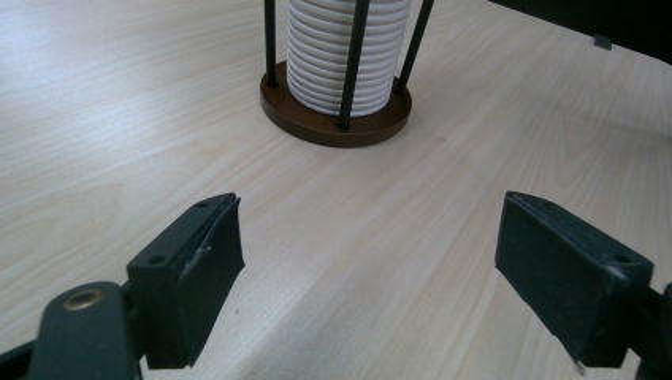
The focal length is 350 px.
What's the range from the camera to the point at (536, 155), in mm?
246 millimetres.
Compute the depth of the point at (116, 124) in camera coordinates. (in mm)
203 millimetres.
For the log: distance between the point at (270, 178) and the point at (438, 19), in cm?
34.8 centimetres.
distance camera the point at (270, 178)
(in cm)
19.1 centimetres.
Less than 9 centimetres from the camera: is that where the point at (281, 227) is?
No.
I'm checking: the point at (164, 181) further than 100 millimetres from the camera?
Yes.
